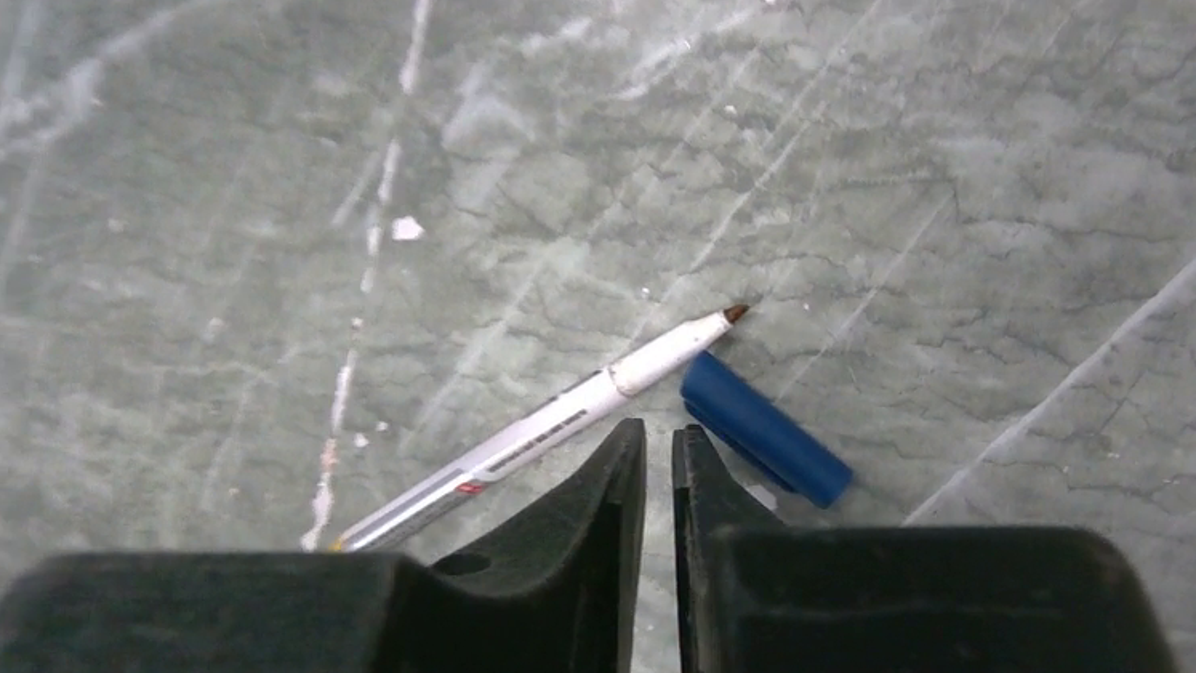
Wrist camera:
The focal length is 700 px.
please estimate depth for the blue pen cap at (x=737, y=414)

Roughly 15 centimeters from the viewpoint.

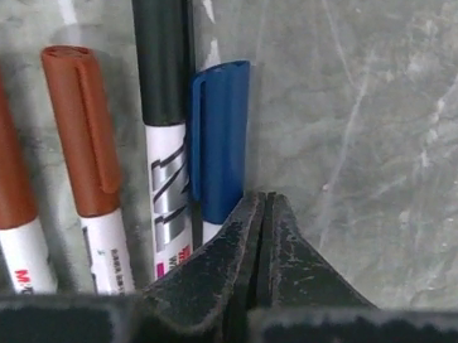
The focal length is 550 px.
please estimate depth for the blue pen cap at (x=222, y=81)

Roughly 13 centimeters from the viewpoint.

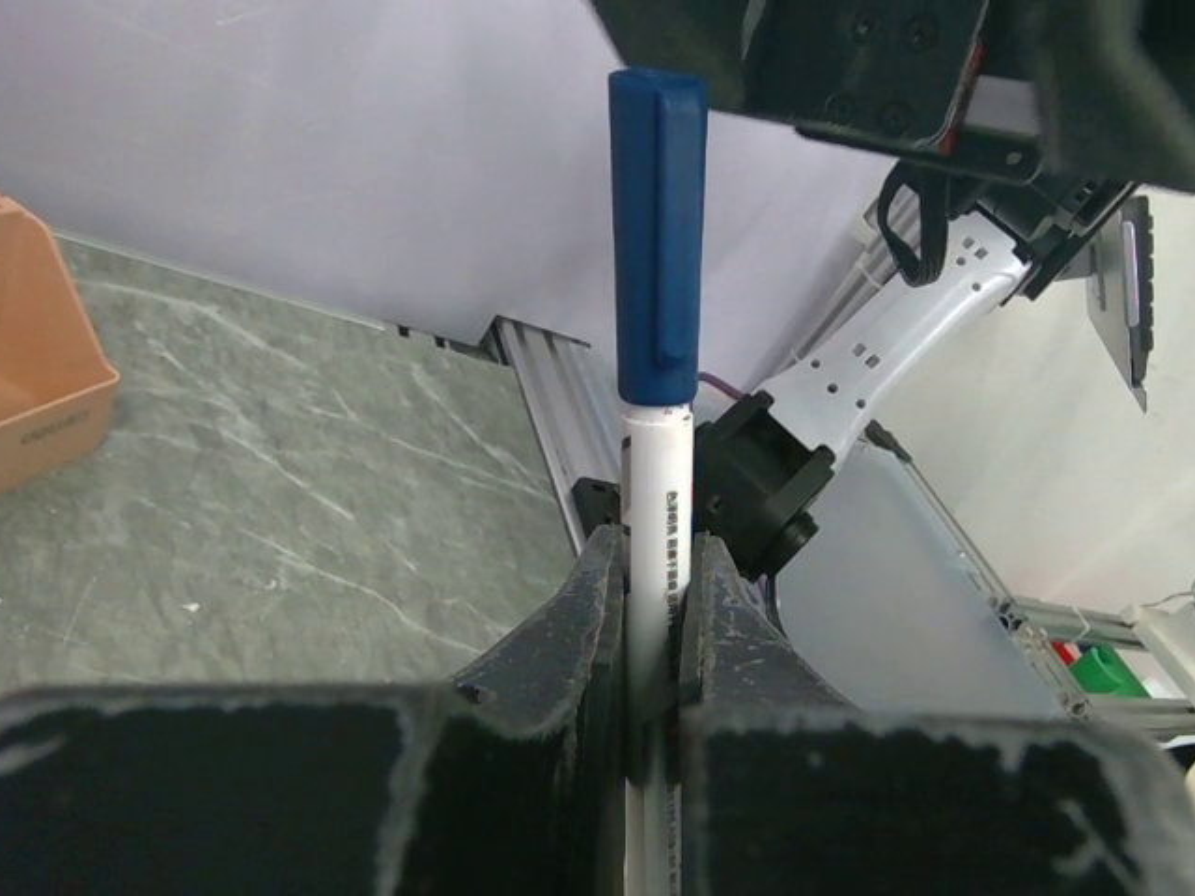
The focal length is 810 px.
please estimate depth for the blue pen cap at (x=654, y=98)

Roughly 9 centimeters from the viewpoint.

